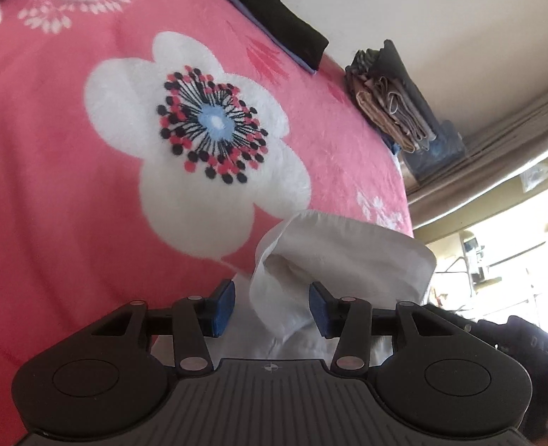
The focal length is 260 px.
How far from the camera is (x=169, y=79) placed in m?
0.20

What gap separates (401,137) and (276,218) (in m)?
0.51

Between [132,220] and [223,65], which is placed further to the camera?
[223,65]

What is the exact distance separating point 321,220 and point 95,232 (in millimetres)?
146

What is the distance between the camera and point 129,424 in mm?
36

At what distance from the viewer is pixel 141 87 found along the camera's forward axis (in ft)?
0.59

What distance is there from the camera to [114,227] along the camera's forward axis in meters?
0.14

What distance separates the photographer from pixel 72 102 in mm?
133

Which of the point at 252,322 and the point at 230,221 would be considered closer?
the point at 252,322

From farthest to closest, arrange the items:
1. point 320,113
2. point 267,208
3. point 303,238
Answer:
1. point 320,113
2. point 267,208
3. point 303,238

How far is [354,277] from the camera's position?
0.17m

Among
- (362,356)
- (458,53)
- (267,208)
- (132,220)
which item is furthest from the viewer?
(458,53)

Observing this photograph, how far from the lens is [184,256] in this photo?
16.1cm

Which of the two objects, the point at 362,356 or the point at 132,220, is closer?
the point at 362,356

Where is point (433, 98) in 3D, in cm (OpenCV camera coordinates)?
(99.1, -77.2, 132.0)

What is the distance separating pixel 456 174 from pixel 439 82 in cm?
57.2

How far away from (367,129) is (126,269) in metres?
0.57

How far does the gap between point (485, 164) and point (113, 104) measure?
175.6 centimetres

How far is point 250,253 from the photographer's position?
200 millimetres

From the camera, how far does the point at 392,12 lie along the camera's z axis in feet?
3.27

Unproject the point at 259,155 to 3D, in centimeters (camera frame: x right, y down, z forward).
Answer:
(-1.4, -6.5, 25.2)

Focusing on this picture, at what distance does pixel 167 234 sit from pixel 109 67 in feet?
0.50

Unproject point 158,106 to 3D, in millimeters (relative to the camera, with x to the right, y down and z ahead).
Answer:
(-92, -93, 185)
